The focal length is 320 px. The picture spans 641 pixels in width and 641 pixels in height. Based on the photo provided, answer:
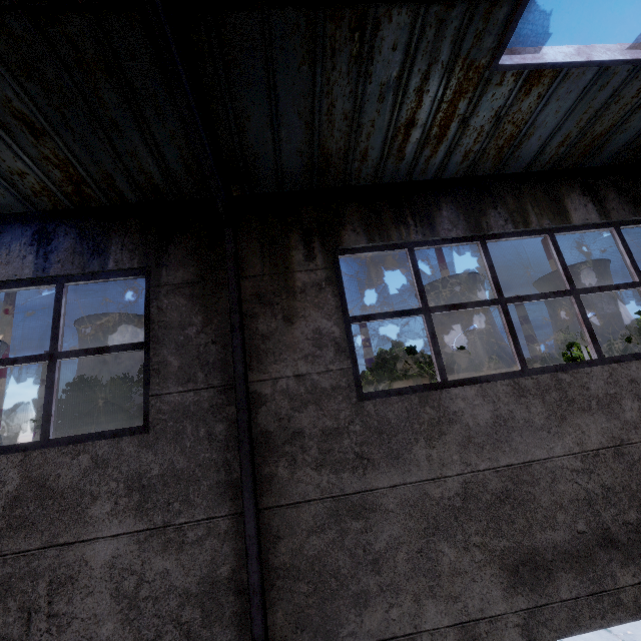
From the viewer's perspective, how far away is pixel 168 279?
4.17 metres

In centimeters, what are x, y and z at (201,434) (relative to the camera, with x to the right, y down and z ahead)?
(-135, 129, 364)

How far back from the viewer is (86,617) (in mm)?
3086

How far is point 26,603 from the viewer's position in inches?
122

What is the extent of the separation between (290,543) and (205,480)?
3.69 ft

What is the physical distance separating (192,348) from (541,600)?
4.69 metres

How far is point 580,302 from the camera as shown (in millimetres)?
4500

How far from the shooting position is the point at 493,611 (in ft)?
10.8

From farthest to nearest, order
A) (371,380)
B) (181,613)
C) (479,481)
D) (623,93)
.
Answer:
(371,380) → (623,93) → (479,481) → (181,613)

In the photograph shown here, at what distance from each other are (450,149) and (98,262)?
4980 mm

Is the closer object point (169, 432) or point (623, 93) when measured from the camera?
point (169, 432)

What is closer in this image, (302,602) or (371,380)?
(302,602)

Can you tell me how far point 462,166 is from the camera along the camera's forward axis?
478cm

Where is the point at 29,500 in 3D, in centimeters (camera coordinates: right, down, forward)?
(-304, 188, 335)

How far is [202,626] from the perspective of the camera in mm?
3119

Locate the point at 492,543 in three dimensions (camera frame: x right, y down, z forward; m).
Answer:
(1.87, 2.42, 3.48)

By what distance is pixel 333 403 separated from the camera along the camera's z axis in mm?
3826

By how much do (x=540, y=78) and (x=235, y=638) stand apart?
682 cm

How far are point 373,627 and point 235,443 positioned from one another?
2.28m

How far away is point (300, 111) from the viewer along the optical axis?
3.66 metres

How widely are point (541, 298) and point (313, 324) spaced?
3211 millimetres

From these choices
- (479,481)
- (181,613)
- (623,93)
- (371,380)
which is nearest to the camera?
(181,613)
